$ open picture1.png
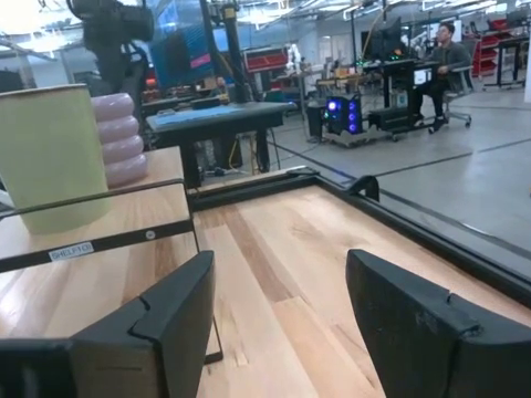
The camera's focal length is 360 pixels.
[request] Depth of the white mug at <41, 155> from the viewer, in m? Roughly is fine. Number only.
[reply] 0.3
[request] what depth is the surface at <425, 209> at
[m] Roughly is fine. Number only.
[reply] 2.7
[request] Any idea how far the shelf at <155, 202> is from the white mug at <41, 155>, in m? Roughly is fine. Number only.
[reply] 0.1
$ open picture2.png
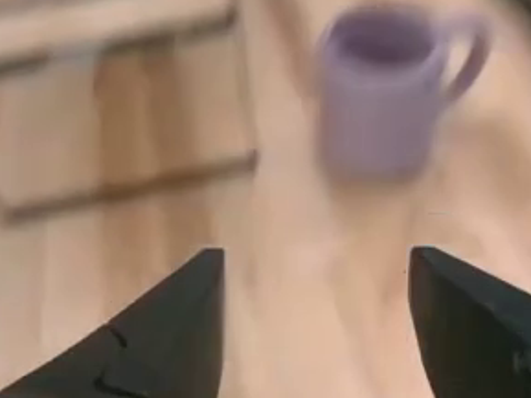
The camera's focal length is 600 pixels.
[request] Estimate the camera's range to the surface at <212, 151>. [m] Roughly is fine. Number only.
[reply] 0.5
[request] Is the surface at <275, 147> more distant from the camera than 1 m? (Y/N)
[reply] N
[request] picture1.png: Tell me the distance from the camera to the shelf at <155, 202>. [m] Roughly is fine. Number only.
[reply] 0.3
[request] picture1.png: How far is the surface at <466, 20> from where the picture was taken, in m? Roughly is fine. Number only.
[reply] 5.2
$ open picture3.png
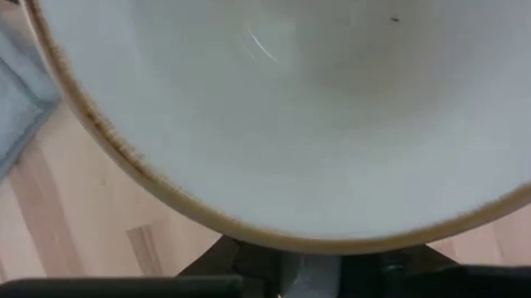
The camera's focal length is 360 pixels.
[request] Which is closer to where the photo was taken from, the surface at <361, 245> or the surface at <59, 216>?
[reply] surface at <361, 245>
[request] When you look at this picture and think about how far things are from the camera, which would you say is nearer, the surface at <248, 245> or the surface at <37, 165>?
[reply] surface at <248, 245>
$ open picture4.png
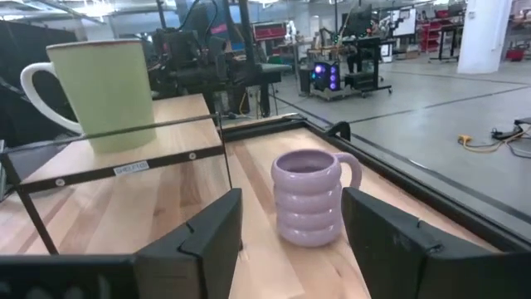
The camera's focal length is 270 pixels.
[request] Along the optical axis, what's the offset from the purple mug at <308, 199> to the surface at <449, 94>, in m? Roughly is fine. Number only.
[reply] 3.9
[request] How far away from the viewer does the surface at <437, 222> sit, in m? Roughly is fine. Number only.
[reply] 0.4
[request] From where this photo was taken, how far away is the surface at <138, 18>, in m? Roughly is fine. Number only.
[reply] 4.1
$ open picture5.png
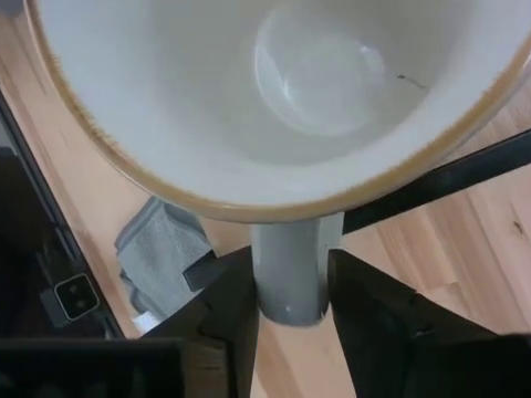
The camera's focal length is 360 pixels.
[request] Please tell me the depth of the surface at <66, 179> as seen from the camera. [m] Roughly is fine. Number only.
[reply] 0.4
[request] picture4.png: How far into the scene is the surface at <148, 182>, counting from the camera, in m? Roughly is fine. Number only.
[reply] 0.6
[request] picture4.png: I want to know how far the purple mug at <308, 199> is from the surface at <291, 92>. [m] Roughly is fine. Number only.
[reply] 5.3
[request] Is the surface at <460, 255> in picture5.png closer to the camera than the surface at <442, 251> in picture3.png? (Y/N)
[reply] Y
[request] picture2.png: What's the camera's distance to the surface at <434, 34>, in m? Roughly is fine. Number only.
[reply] 0.4
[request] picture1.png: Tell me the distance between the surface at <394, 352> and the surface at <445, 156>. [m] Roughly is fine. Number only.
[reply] 4.1
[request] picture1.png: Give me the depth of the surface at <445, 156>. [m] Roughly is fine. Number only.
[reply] 3.8
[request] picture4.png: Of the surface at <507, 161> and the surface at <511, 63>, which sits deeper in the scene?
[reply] surface at <511, 63>
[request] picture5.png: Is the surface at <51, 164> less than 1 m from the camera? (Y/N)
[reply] Y
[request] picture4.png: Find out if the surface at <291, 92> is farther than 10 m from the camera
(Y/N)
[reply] N
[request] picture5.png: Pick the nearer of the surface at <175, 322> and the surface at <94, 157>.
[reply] surface at <175, 322>
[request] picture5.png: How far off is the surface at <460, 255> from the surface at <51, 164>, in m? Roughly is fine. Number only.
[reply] 0.4
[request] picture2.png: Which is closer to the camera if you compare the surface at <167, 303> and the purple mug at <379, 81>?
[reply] surface at <167, 303>
